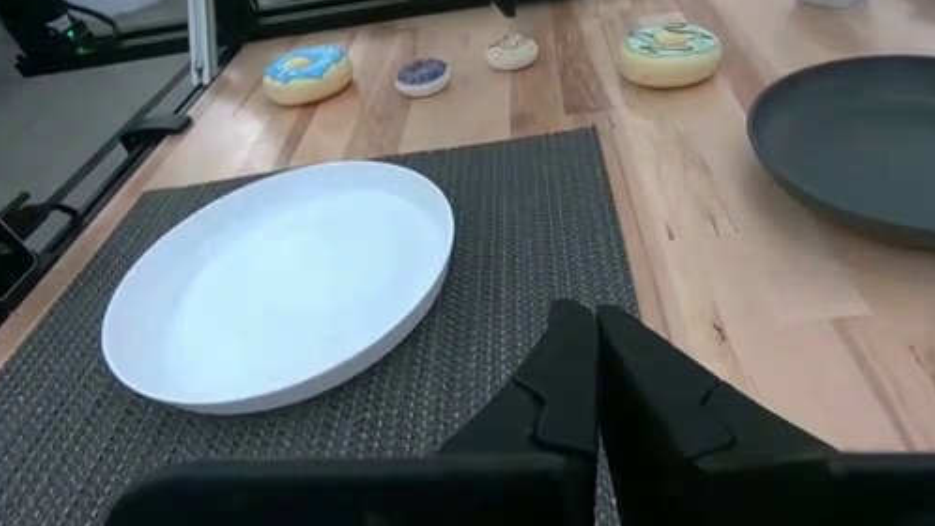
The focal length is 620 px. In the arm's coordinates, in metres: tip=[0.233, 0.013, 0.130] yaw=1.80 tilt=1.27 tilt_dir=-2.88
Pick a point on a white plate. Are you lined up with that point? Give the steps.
White plate: pixel (284, 286)
Spot straight below the gripper: below the image
Error right in the image ≈ -0.174 m
Error up in the image ≈ 0.183 m
Image right, in the arm's axes = (cos(yaw), sin(yaw)) = (cos(1.80), sin(1.80)) = (-0.227, 0.974)
Image up, in the arm's axes = (-sin(yaw), cos(yaw)) = (-0.974, -0.227)
Move = error right × image right + error up × image up = -0.174 × (-0.227, 0.974) + 0.183 × (-0.974, -0.227) = (-0.139, -0.211) m
Target = tip + move = (0.233, 0.013) + (-0.139, -0.211) = (0.094, -0.198) m
Length of the move = √((-0.139)² + (-0.211)²) = 0.253 m
Lined up (within 0.02 m)? 0.253 ≥ 0.02, so no
